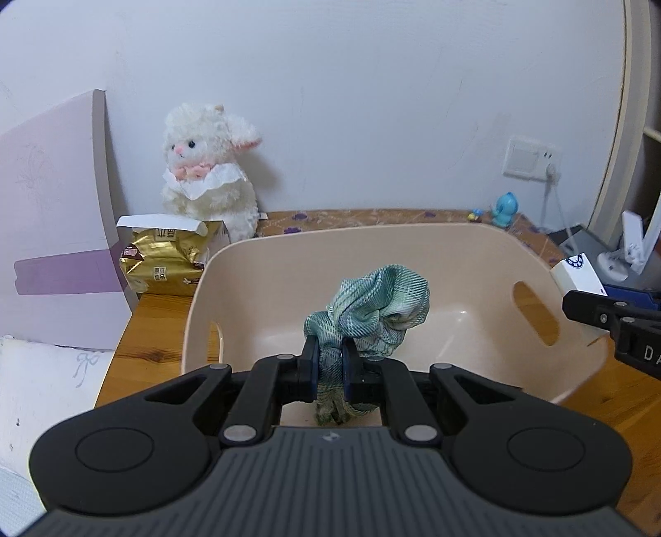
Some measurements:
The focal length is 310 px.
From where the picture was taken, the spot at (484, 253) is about 31.6 cm away.
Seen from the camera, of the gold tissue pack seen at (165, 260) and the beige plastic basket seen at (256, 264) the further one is the gold tissue pack.
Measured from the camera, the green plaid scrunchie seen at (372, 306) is 13.7 cm away.
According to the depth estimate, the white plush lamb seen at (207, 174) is 40.3 cm from the camera.
